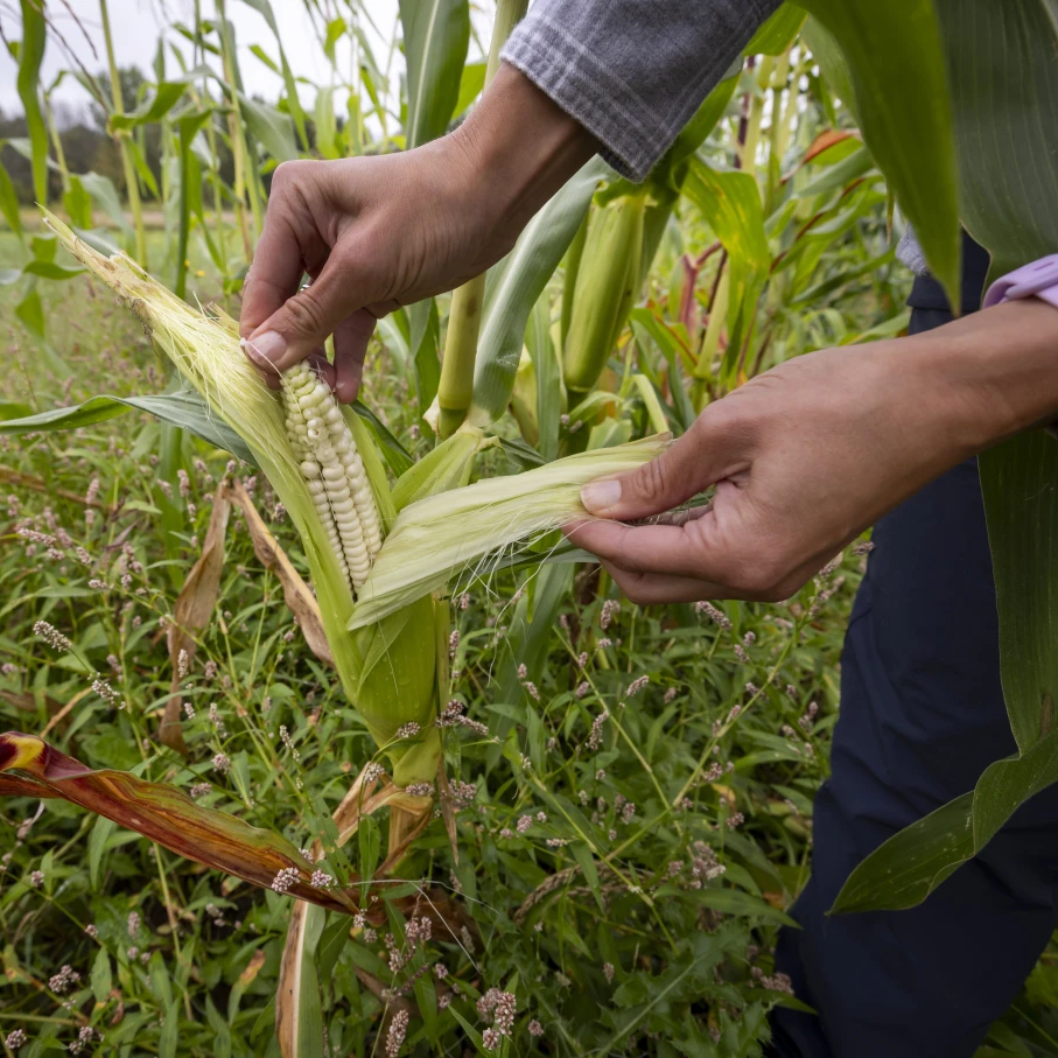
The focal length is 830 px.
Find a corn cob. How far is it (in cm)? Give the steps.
Position in the image: (333, 471)
Edge pixels: (298, 364), (365, 581)
Apparent size = √((365 − 298)² + (581 − 364)²) = 227 px
Real size ≈ 10.0 cm
Distance from the camera = focal length × real size ÷ apparent size = 830 × 10.0 ÷ 227 = 36.6 cm
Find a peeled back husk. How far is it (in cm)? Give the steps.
Position in the image: (259, 419)
Edge pixels: (50, 215), (435, 776)
Apparent size = √((435 − 50)² + (776 − 215)²) = 680 px
Real size ≈ 30.9 cm
Distance from the camera = focal length × real size ÷ apparent size = 830 × 30.9 ÷ 680 = 37.7 cm
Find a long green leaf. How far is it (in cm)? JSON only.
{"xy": [1035, 647], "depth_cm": 28.8}
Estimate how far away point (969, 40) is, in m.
0.278
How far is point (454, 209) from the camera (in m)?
0.362
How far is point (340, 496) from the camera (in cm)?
36.9
